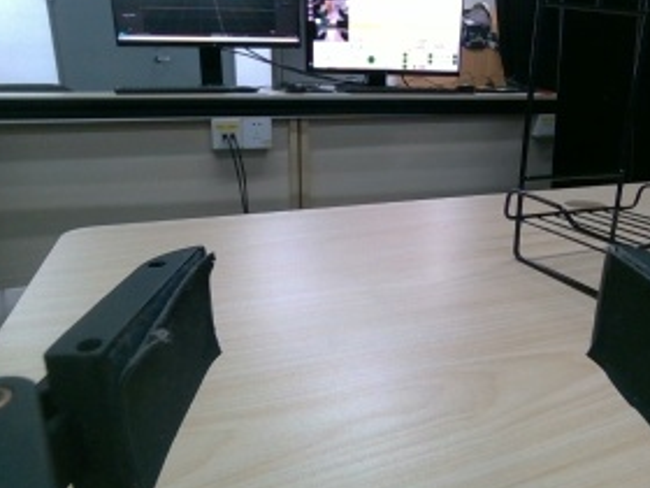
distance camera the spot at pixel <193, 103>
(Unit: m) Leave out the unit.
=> 1.256
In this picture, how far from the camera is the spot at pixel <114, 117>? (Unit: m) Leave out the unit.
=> 1.196
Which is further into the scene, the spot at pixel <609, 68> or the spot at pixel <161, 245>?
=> spot at pixel <609, 68>
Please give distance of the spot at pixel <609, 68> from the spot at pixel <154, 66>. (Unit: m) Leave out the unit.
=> 2.900
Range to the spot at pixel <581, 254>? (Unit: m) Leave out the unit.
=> 0.403
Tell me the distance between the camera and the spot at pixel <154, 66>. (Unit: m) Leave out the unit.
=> 3.343
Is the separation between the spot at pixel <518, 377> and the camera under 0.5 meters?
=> yes
